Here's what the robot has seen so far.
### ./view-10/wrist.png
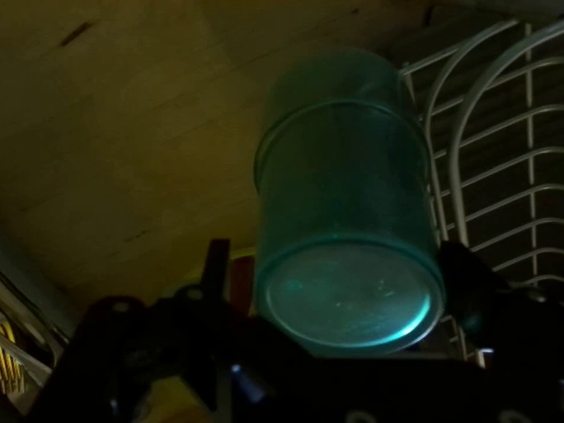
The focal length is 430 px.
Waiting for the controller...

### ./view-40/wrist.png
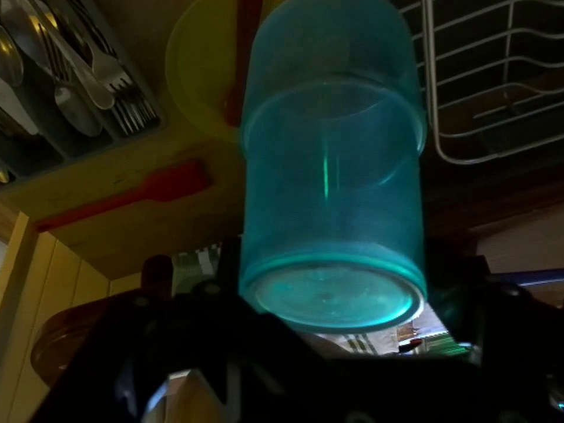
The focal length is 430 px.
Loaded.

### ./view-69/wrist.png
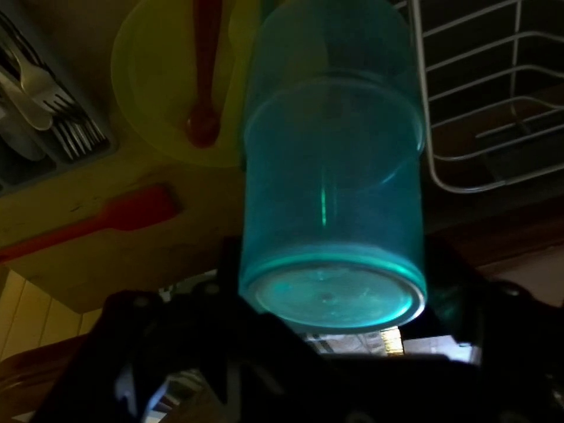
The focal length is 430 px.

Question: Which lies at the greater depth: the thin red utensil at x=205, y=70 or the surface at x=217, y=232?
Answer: the surface at x=217, y=232

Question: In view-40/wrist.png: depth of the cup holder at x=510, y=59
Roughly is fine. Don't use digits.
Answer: four hundred eighteen millimetres

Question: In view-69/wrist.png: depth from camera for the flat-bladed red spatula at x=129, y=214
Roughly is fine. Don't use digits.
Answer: four hundred ninety-one millimetres

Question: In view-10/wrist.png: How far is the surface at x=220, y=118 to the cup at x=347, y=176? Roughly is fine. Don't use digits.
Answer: one hundred forty-seven millimetres

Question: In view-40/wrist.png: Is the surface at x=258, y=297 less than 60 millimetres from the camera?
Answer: no

